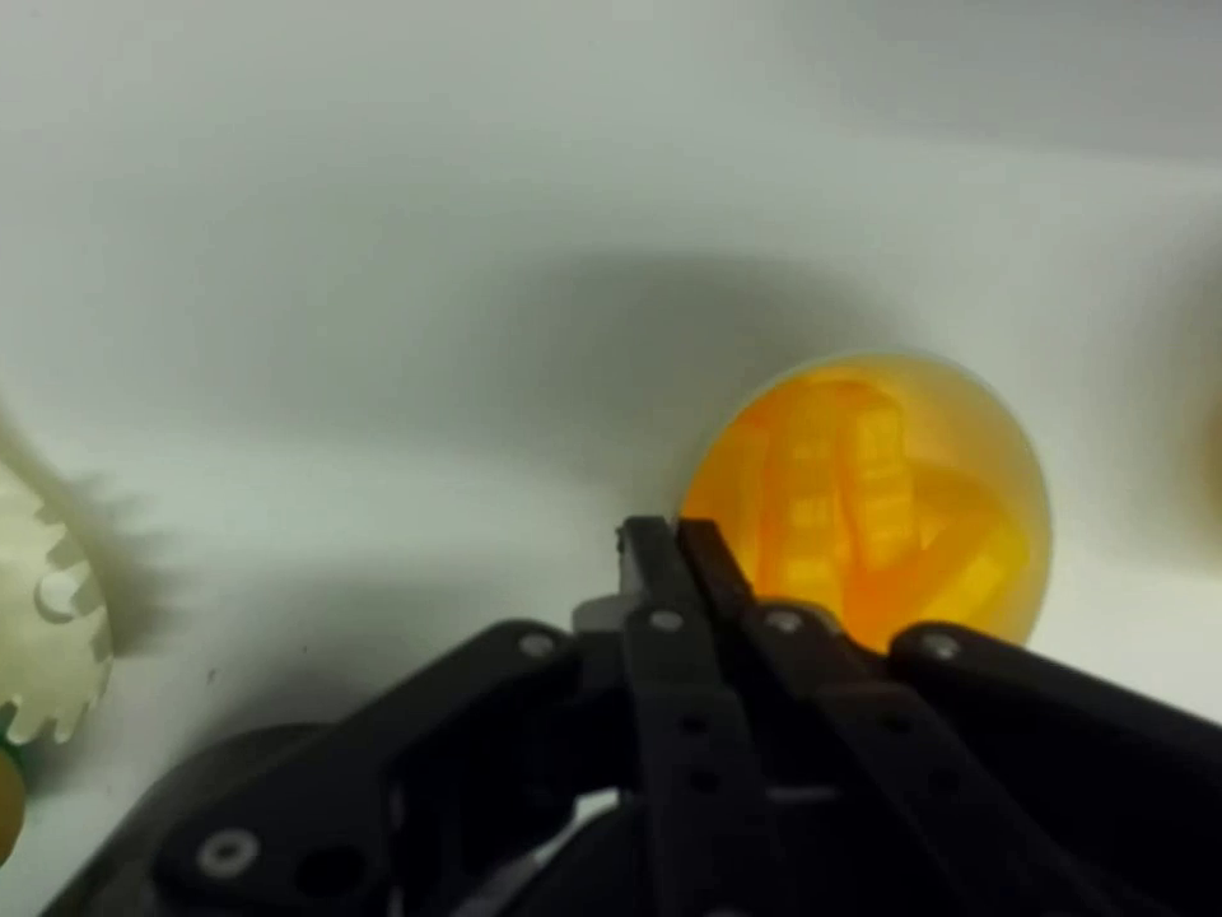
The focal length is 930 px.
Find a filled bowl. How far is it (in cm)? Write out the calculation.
Pixel: (985, 438)
Endpoints: (731, 421), (1048, 572)
Size in pixels = √((1048 − 731)² + (572 − 421)²) = 351 px
Actual size ≈ 6.6 cm
Depth = focal length × actual size / size in pixels = 930 × 6.6 / 351 = 17.5 cm
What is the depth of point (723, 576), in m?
0.144
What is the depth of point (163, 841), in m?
0.088
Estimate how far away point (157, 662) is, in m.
0.222
